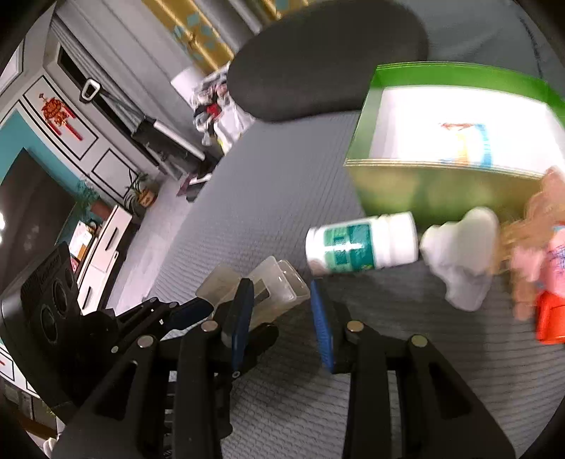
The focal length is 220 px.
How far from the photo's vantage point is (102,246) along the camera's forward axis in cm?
141.8

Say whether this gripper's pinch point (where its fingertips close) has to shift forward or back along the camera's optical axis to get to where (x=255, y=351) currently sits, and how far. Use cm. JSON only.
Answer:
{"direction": "back", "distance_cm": 2.3}

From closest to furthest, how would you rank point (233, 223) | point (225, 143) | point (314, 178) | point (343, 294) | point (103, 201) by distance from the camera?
point (343, 294)
point (314, 178)
point (233, 223)
point (225, 143)
point (103, 201)

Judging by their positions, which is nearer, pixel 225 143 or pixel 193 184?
pixel 225 143

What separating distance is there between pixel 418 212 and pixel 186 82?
1.106m

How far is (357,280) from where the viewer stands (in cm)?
16.2

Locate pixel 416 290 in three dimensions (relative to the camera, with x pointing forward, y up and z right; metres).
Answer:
(0.132, -0.043, 0.096)

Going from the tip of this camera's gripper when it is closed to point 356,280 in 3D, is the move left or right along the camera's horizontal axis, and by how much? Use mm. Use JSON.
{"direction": "right", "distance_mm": 56}

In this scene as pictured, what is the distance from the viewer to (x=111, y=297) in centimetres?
146.9

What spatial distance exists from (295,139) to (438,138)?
0.715 ft

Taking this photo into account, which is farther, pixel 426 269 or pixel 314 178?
pixel 314 178

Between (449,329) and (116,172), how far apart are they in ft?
8.388

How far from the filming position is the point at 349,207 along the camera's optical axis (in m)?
0.203

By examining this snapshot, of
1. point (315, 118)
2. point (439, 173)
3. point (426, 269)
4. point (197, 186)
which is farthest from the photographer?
point (197, 186)

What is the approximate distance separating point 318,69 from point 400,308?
339mm

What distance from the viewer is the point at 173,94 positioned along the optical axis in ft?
3.499

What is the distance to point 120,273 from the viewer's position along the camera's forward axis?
5.165ft

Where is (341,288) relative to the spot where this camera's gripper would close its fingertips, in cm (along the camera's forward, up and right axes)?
(3.6, -0.9, 4.5)

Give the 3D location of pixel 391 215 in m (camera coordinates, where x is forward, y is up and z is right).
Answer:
(0.143, 0.011, 0.078)

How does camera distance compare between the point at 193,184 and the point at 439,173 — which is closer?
the point at 439,173

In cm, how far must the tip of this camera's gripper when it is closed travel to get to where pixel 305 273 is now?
6.2

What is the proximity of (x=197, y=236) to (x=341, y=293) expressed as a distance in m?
0.238

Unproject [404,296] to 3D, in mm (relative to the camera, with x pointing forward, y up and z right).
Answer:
(136, -47, 87)

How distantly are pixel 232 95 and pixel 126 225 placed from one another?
74.08 inches

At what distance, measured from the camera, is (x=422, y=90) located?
0.633ft

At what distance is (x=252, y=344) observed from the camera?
105 mm

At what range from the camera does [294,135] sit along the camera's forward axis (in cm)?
33.4
